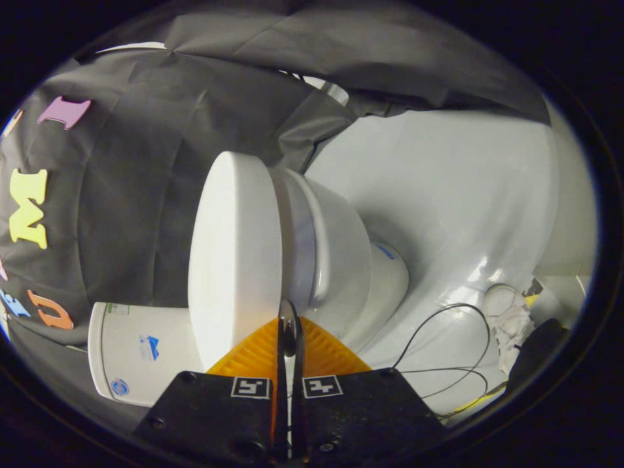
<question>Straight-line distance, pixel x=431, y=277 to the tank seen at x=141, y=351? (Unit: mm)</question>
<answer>719 millimeters</answer>
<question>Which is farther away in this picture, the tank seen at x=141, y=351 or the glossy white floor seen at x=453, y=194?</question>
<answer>the glossy white floor</answer>
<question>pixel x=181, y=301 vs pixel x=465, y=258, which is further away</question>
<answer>pixel x=181, y=301</answer>
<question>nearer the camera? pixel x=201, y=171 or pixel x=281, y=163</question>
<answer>pixel x=201, y=171</answer>
